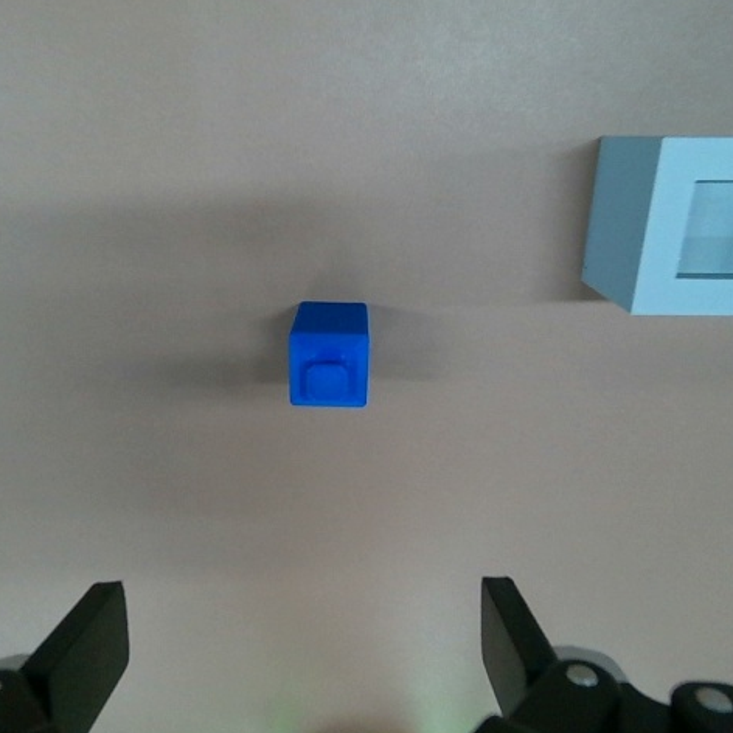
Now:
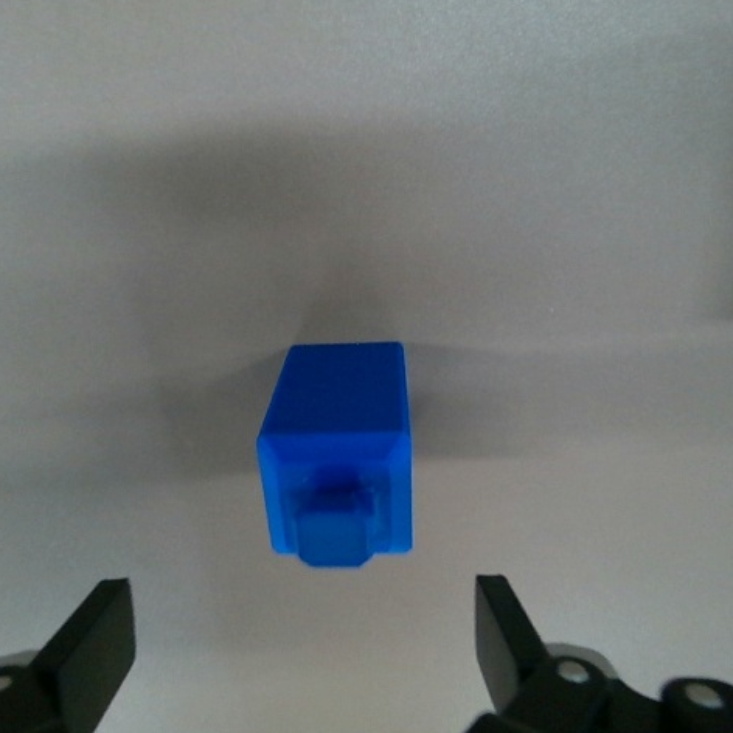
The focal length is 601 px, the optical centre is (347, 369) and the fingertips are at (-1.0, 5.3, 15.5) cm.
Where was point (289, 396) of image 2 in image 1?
[304, 318]
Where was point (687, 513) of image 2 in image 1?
[532, 425]
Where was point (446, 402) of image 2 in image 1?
[390, 341]
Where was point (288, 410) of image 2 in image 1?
[305, 323]
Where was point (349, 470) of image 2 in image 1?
[336, 351]
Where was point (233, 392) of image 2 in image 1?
[264, 331]
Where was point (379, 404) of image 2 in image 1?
[354, 323]
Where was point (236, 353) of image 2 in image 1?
[268, 306]
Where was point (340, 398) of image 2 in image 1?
[332, 322]
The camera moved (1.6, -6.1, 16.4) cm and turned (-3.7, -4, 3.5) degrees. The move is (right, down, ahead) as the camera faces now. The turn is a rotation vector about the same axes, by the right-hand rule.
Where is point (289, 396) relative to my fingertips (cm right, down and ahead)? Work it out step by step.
Match in image 1: (304, 318)
Lens distortion: small
With the camera's turn undone = (304, 318) rotated by (3.7, 4, -3.5) degrees = (342, 280)
Shift in y = 280 - 396 = -116 px
Pixels from centre = 280 - 369 = -89 px
Depth = (focal length * move down - pixels from centre * move ahead) / shift = (601 * (-6.1) - (-89) * 16.4) / (-116) = (-3666.1 - (-1459.6)) / (-116) = -2206.5 / (-116) = 19.0 cm
Right of the camera = (x - centre x) * depth / focal length = (289 - 347) * 19.0 / 601 = -1.8 cm
Down from the camera = (y - centre y) * depth / focal length = (396 - 369) * 19.0 / 601 = 0.9 cm
Offset = (right, down, depth) - fingertips = (-1.8, 0.9, 19.0) - (-1.0, 5.3, 15.5) = (-0.8, -4.4, 3.5) cm
Is that point where the fingertips would close? no
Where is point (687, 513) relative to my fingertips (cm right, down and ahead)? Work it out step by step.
Match in image 1: (532, 425)
Lens distortion: small
With the camera's turn undone = (532, 425) rotated by (3.7, 4, -3.5) degrees = (580, 374)
Shift in y = 374 - 513 = -139 px
Pixels from centre = 374 - 369 = 5 px
Depth = (focal length * move down - pixels from centre * move ahead) / shift = (601 * (-6.1) - 5 * 16.4) / (-139) = (-3666.1 - 82) / (-139) = -3748.1 / (-139) = 27.0 cm
Right of the camera ~ 15.5 cm
Down from the camera ~ 6.6 cm
Offset = (right, down, depth) - fingertips = (15.5, 6.6, 27.0) - (-1.0, 5.3, 15.5) = (16.5, 1.3, 11.5) cm
Is that point where the fingertips would close? no
